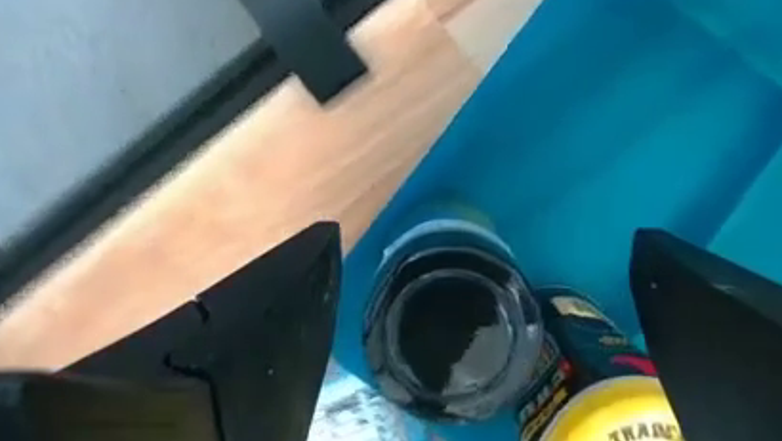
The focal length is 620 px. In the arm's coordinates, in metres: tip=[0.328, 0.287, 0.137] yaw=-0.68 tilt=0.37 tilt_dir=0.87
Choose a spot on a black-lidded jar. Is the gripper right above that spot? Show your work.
Black-lidded jar: at (454, 333)
Going straight down, the gripper lands at: (468, 215)
Error right in the image ≈ -0.005 m
Error up in the image ≈ -0.026 m
Image right, in the arm's axes = (cos(yaw), sin(yaw)) = (cos(-0.68), sin(-0.68)) = (0.778, -0.629)
Image up, in the arm's axes = (-sin(yaw), cos(yaw)) = (0.629, 0.778)
Move = error right × image right + error up × image up = -0.005 × (0.778, -0.629) + (-0.026) × (0.629, 0.778) = (-0.020, -0.017) m
Target = tip + move = (0.328, 0.287) + (-0.020, -0.017) = (0.308, 0.270) m
Length of the move = √((-0.020)² + (-0.017)²) = 0.026 m
Lined up (within 0.02 m)? 0.026 ≥ 0.02, so no
